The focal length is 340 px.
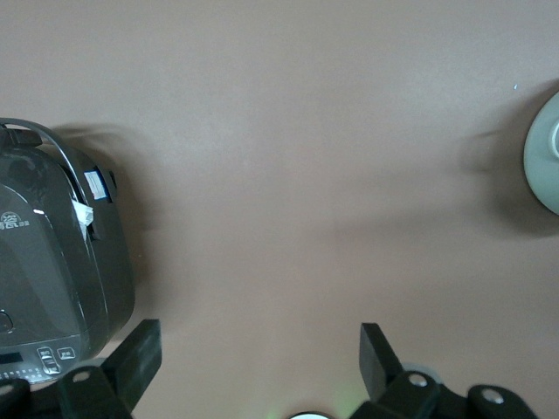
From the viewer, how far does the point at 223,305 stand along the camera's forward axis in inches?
25.39

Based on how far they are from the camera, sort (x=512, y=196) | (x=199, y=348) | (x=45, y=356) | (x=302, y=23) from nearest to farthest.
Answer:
1. (x=45, y=356)
2. (x=302, y=23)
3. (x=512, y=196)
4. (x=199, y=348)

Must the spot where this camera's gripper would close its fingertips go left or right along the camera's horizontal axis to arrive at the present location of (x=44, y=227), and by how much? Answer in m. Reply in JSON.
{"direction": "left", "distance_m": 0.294}

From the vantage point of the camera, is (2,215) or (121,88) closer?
(2,215)

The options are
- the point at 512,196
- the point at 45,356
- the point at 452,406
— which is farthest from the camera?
the point at 512,196

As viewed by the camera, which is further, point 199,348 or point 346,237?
point 199,348

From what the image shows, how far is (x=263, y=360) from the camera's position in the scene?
663 mm

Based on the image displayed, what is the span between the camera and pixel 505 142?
58.2 centimetres

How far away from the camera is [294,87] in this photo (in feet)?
1.878

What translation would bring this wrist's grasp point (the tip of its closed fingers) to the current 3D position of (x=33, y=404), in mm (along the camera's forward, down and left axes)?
(-64, -5, 64)

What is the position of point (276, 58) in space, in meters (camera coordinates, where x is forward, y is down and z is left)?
(0.565, -0.259, 0.010)

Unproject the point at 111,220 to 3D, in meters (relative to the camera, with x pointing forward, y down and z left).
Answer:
(0.538, 0.011, 0.273)

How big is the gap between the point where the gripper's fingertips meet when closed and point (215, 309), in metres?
0.511

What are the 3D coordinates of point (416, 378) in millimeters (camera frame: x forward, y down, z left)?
(104, 51, -42)

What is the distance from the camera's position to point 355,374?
0.665 metres

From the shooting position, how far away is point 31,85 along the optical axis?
1.904ft

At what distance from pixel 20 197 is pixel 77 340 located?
0.669 feet

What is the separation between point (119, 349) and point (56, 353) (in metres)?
0.452

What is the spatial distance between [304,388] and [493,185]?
52.4 centimetres

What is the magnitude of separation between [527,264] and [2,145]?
34.05 inches

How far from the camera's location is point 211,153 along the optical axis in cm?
59.5

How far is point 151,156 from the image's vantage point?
0.598 metres

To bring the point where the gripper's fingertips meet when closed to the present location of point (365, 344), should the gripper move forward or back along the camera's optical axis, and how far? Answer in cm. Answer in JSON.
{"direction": "back", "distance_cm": 2.1}

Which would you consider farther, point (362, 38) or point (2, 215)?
point (362, 38)

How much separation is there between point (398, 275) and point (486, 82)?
365 mm

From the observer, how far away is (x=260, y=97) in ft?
1.891

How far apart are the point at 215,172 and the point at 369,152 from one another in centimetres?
27.3
